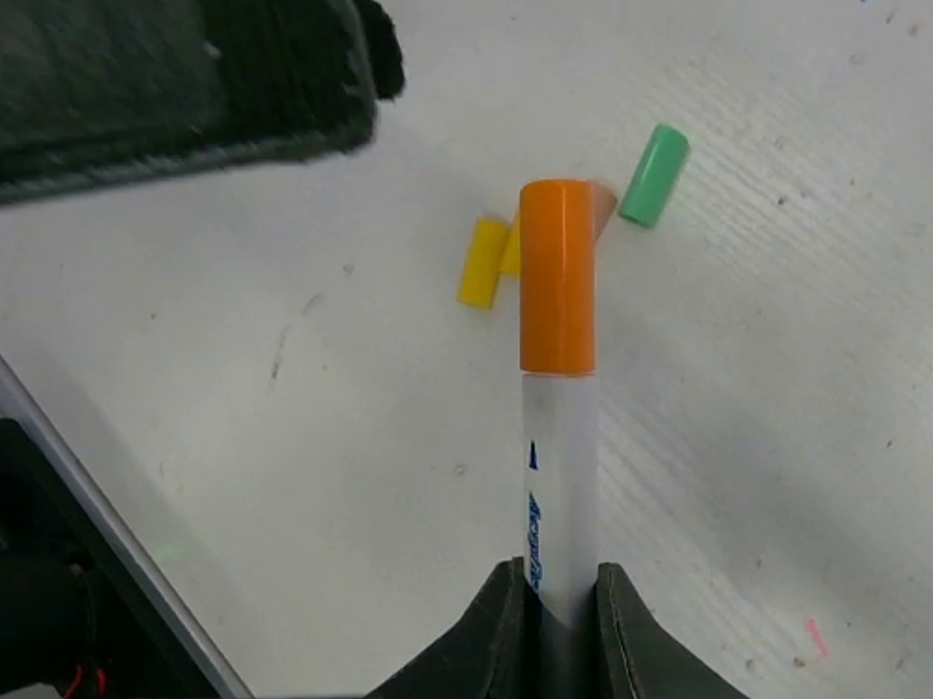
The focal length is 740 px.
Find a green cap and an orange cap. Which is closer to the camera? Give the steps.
Green cap: at (668, 148), depth ≈ 23.1 cm
Orange cap: at (556, 208), depth ≈ 11.1 cm
Comparison: 11.1 < 23.1
Answer: orange cap
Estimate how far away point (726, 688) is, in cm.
8.6
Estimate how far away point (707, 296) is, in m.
0.236
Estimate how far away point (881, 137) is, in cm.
21.4
